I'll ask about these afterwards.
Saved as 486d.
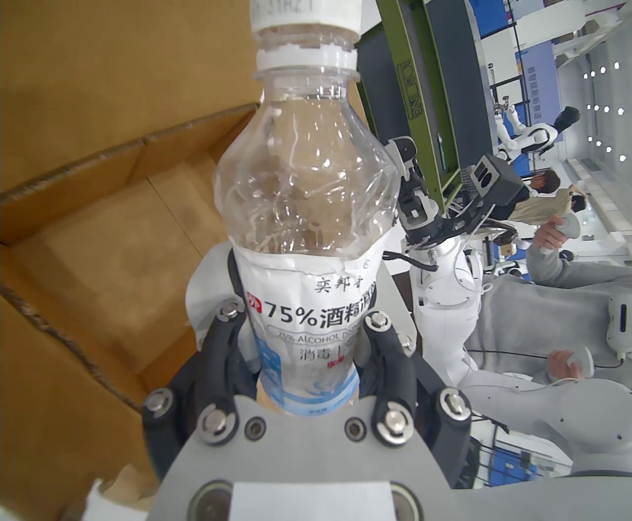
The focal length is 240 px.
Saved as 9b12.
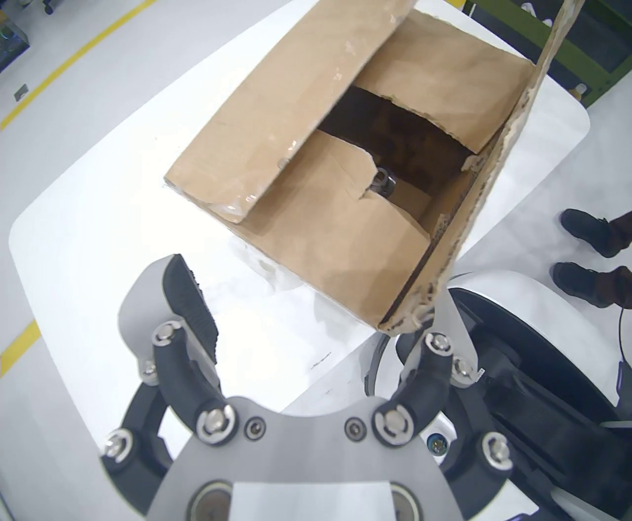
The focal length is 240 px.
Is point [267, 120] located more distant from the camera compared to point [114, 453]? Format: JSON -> {"result": true}
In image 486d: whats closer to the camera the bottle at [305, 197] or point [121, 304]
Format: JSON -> {"result": "bottle at [305, 197]"}
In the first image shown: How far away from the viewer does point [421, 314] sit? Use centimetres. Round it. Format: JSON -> {"result_cm": 45}
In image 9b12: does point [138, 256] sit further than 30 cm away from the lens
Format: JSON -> {"result": true}
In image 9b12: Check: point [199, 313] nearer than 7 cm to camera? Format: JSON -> {"result": false}
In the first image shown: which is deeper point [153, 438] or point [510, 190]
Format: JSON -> {"result": "point [510, 190]"}
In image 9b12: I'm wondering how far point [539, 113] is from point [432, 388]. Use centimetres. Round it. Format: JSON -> {"result_cm": 56}
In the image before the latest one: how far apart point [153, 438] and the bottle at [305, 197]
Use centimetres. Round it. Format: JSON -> {"result_cm": 8}
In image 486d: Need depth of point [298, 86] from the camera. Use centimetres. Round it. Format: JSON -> {"result_cm": 6}
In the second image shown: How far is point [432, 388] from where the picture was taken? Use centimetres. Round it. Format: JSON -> {"result_cm": 7}
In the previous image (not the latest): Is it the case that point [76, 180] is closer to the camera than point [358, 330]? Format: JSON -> {"result": false}
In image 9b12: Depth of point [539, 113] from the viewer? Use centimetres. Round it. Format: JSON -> {"result_cm": 37}
